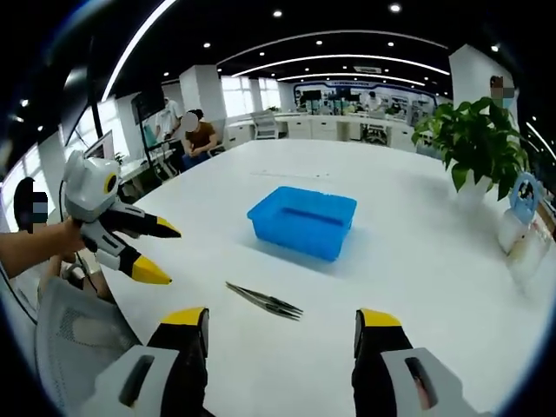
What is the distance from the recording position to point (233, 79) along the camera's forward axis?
13.500ft

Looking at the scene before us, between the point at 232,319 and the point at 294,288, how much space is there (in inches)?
3.78

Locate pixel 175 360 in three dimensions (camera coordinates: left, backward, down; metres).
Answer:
(0.058, -0.067, 0.077)

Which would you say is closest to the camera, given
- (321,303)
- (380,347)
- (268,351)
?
(380,347)

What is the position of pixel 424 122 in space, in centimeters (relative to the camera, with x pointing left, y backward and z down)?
(-43.9, -36.9, -30.2)

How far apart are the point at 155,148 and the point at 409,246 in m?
2.087

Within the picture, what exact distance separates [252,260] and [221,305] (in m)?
0.094

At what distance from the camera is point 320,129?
2.376 metres

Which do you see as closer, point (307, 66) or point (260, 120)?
point (260, 120)

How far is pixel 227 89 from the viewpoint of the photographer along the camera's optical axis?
162.02 inches

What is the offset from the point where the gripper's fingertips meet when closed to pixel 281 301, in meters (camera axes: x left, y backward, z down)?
(0.002, -0.106, 0.048)

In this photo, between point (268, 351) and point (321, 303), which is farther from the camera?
point (321, 303)

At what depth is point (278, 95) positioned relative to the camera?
5.374m

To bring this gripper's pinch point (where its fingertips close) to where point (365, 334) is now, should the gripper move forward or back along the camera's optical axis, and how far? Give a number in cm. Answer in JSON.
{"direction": "back", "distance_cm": 3.2}

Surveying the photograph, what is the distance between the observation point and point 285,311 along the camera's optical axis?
0.219 metres

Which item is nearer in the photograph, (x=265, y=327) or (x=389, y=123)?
(x=265, y=327)

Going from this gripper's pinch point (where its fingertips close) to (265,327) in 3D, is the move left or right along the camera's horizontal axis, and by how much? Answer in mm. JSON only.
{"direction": "left", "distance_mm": 23}

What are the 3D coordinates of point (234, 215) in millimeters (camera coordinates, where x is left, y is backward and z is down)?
(106, -420, -14)

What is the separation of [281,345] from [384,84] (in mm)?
6343

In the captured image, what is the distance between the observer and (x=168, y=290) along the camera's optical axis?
0.834 feet

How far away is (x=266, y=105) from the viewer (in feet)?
17.213

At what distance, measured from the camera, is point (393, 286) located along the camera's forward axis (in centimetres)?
22.0

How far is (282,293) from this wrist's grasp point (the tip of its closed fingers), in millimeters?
124

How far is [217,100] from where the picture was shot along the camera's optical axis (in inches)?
128.02

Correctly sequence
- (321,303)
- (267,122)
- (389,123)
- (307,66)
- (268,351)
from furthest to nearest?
1. (307,66)
2. (267,122)
3. (389,123)
4. (321,303)
5. (268,351)

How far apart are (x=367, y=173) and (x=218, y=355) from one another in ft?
2.006

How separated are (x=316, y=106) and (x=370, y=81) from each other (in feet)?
6.740
